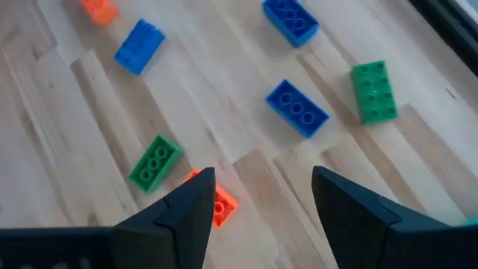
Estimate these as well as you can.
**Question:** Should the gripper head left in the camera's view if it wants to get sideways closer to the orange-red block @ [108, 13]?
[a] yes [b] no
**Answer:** [a]

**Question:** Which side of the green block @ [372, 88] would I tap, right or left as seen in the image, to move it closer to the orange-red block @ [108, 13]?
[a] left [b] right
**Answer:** [b]

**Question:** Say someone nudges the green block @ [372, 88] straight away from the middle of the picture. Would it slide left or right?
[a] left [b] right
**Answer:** [b]

